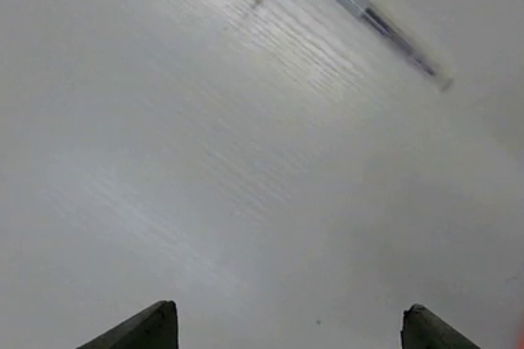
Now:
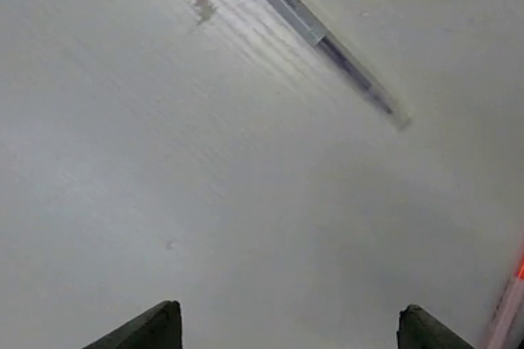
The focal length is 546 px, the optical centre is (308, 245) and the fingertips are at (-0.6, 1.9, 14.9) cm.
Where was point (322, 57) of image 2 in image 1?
[366, 28]
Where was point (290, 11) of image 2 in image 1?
out of view
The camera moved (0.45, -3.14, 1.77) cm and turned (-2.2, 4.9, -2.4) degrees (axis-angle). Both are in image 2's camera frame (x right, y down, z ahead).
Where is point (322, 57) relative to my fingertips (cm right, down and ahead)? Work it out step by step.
In image 1: (366, 28)
Lens distortion: small
With the camera's turn undone = (366, 28) rotated by (2.2, -4.9, 2.4) degrees = (329, 6)
Disparity in y = 6 − 57 = -51 px
Pixels from centre = 6 − 245 = -239 px
Depth = (focal length × move down − pixels from centre × move ahead) / disparity = (546 × (-3.14) − (-239) × 1.77) / (-51) = (-1714.44 − (-423.03)) / (-51) = -1291.41 / (-51) = 25.3 cm
Right of the camera = (x − centre x) × depth / focal length = (322 − 308) × 25.3 / 546 = 0.6 cm
Down from the camera = (y − centre y) × depth / focal length = (57 − 245) × 25.3 / 546 = -8.7 cm
From the fingertips = (right, down, depth) − fingertips = (0.6, -8.7, 25.3) − (-0.6, 1.9, 14.9) = (1.2, -10.6, 10.4) cm
Would the fingertips close on that exact spot? no
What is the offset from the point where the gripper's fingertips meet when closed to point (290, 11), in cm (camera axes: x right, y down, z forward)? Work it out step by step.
In image 1: out of view, so can't triangulate
Depth ≈ 24.9 cm
Right of the camera = (x − centre x) × depth / focal length = (290 − 308) × 24.9 / 546 = -0.8 cm
Down from the camera = (y − centre y) × depth / focal length = (11 − 245) × 24.9 / 546 = -10.7 cm
From the fingertips = (right, down, depth) − fingertips = (-0.8, -10.7, 24.9) − (-0.6, 1.9, 14.9) = (-0.2, -12.6, 10.0) cm
Would the fingertips close on that exact spot? no
